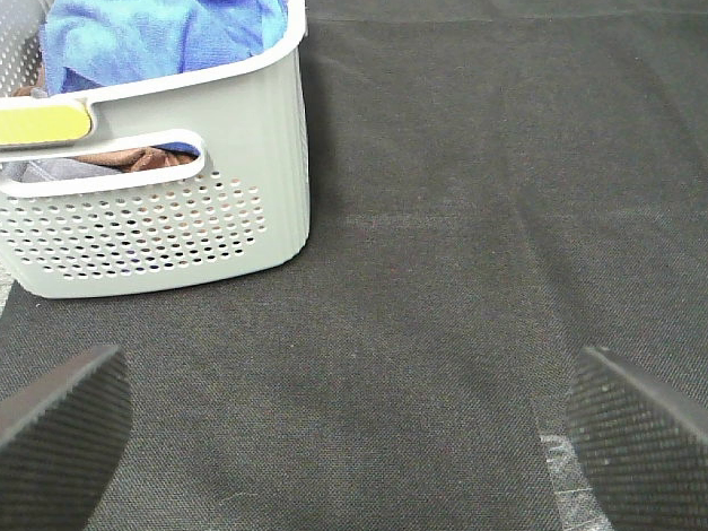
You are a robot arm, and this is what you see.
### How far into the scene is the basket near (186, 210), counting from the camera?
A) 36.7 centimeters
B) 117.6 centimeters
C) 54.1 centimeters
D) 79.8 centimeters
A

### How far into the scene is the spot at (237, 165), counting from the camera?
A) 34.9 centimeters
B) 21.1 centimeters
A

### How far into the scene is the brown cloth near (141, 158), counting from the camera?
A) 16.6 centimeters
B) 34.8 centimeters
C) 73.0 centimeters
B

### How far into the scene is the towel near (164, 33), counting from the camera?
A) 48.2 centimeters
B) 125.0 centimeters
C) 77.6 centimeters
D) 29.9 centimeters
A

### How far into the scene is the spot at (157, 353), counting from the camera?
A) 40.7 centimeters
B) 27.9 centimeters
A

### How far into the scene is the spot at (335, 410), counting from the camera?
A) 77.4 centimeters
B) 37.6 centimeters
B

